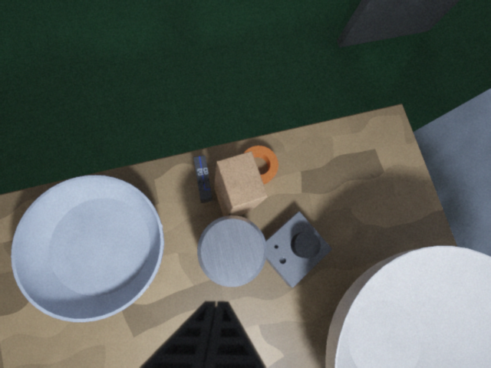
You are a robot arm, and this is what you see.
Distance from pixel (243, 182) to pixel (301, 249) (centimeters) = 14.4 centimeters
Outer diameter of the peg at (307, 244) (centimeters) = 3.4 centimeters
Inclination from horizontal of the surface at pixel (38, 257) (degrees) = 45 deg
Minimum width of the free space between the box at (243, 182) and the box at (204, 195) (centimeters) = 0.6 centimeters
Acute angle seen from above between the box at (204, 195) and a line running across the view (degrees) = 79 deg
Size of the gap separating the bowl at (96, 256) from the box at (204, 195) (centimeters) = 5.7 centimeters
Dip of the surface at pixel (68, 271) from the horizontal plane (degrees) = 0 deg
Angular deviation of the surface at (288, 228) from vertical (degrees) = 89 deg
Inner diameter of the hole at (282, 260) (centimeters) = 0.9 centimeters
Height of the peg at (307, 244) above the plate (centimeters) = 2.2 centimeters
